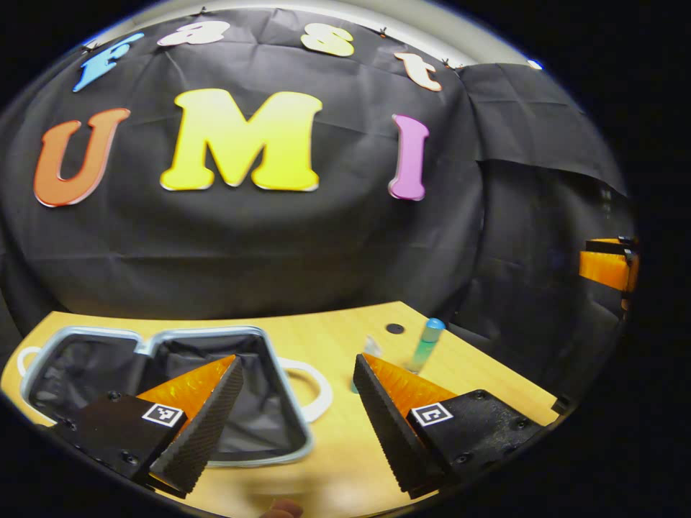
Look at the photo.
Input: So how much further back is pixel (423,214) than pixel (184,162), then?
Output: about 13.2 inches
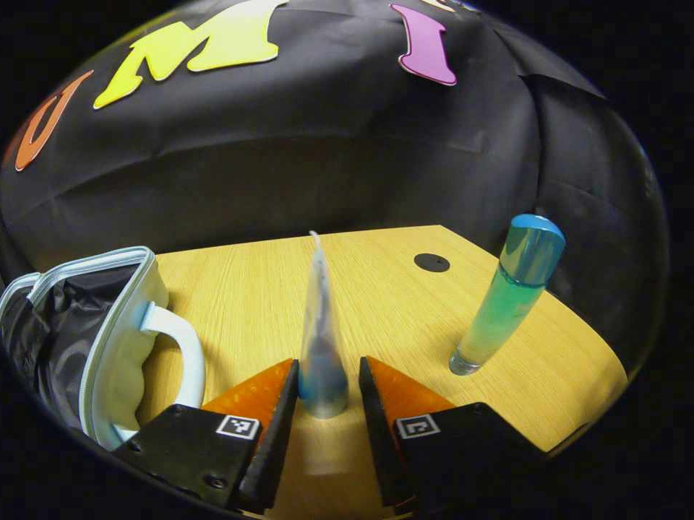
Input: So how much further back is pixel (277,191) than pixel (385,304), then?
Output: about 4.3 inches
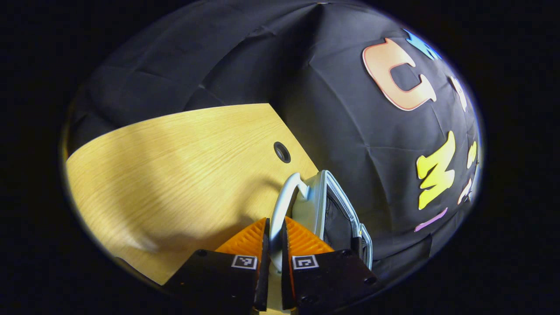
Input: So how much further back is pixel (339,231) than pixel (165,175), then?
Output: about 5.4 inches
